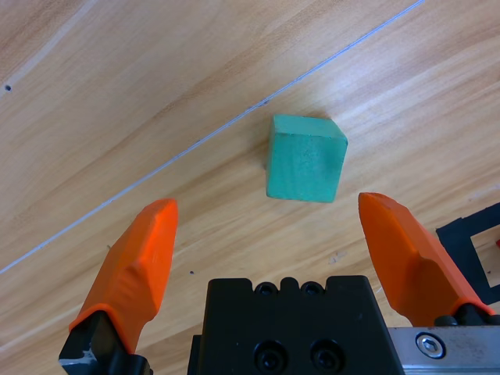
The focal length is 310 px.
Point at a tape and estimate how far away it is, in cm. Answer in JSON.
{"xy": [469, 234], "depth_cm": 23.7}
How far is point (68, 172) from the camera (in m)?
0.224
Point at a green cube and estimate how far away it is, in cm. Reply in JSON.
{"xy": [305, 157], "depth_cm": 17.0}
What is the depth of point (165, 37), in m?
0.181
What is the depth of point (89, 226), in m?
0.246
